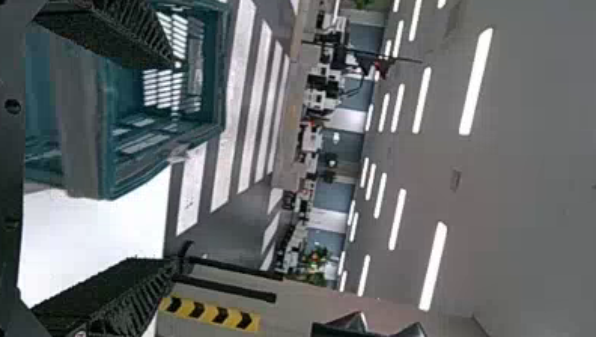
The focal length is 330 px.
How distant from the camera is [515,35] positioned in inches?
128.55

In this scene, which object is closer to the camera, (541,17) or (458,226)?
(541,17)

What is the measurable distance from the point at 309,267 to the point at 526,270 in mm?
8952

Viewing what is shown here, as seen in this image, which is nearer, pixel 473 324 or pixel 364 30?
pixel 473 324

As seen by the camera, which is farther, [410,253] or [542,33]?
[410,253]

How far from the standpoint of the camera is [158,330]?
8.309 ft

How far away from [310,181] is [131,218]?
1276.5 cm

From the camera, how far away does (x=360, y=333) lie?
1.76 m

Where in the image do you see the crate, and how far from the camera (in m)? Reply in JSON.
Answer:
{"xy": [91, 121], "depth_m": 0.270}

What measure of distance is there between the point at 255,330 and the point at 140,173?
8.001ft

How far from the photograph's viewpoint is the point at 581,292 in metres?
1.93

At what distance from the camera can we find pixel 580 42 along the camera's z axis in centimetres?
232.8

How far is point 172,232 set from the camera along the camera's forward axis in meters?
2.56

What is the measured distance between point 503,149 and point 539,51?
89.6 cm

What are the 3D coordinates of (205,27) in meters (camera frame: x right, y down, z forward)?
(-0.147, -0.224, 0.513)

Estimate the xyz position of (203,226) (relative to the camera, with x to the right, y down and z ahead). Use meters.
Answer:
(-0.941, 0.579, 3.263)

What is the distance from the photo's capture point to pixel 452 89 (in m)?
4.82

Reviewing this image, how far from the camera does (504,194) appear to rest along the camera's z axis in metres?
2.92
